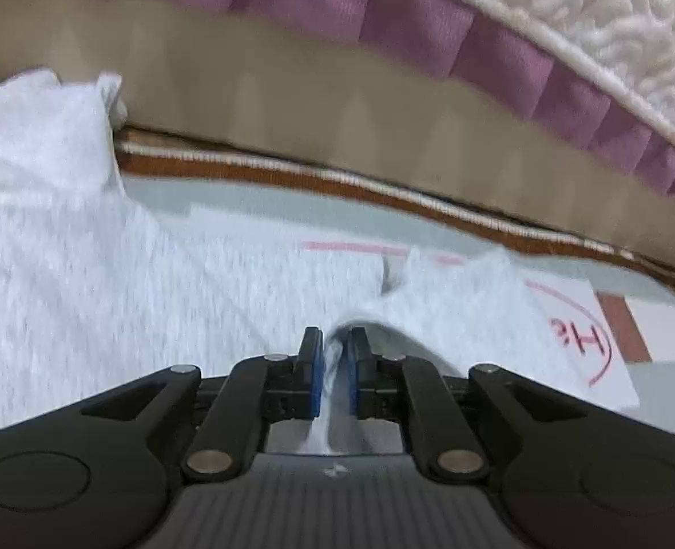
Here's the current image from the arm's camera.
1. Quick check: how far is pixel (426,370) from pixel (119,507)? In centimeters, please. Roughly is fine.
7 cm
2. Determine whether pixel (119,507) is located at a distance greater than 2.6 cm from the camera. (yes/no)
yes
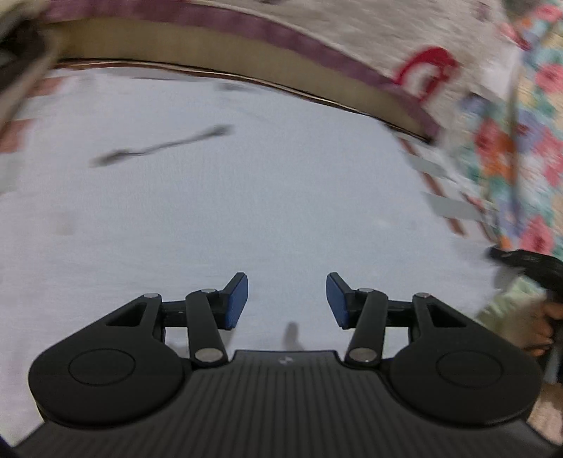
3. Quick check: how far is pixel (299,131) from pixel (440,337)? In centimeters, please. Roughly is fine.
40 cm
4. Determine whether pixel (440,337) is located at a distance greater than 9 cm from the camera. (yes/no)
no
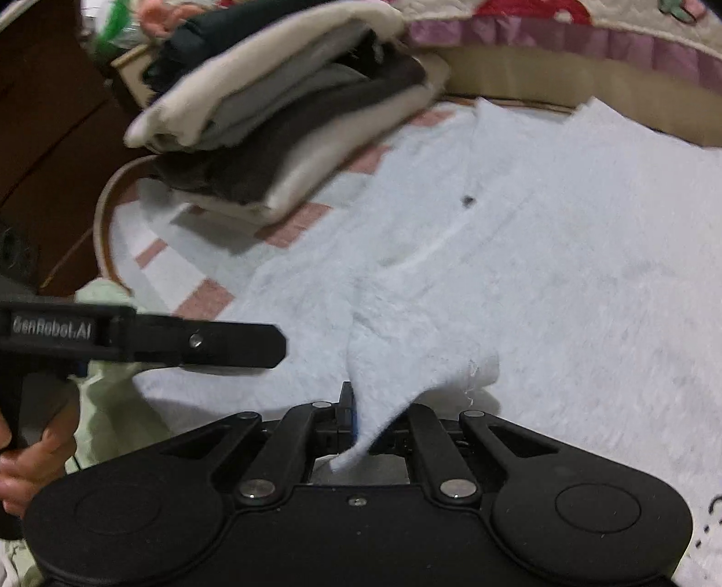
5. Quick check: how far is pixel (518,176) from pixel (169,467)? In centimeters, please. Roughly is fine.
31 cm
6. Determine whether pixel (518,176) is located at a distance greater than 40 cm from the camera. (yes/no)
no
